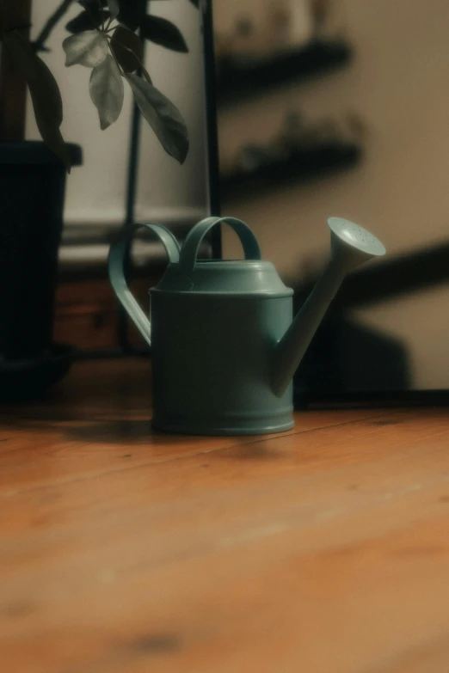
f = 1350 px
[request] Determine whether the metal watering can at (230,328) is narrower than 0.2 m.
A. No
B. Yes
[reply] A.
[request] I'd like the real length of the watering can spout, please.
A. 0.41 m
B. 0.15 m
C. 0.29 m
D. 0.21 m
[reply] D.
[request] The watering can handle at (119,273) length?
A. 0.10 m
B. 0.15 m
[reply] B.
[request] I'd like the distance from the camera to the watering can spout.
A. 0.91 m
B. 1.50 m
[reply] B.
